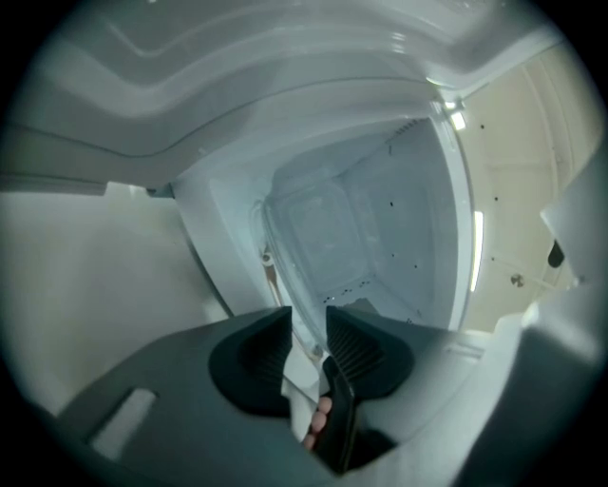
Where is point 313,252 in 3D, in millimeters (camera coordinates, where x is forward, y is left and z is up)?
(343, -29, -32)

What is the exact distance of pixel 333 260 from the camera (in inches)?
13.90

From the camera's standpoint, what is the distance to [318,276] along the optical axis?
0.342 meters

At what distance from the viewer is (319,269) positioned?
344 mm

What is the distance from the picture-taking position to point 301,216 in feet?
1.035

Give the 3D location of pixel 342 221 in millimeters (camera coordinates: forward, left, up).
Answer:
(343, -100, 45)

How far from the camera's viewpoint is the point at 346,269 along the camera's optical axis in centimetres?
35.7

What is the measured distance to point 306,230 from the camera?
327mm

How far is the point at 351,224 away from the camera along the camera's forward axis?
0.345m

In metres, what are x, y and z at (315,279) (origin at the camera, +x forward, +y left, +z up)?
(0.340, -0.034, -0.098)

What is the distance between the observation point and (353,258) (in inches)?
14.06

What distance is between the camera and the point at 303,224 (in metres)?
0.321
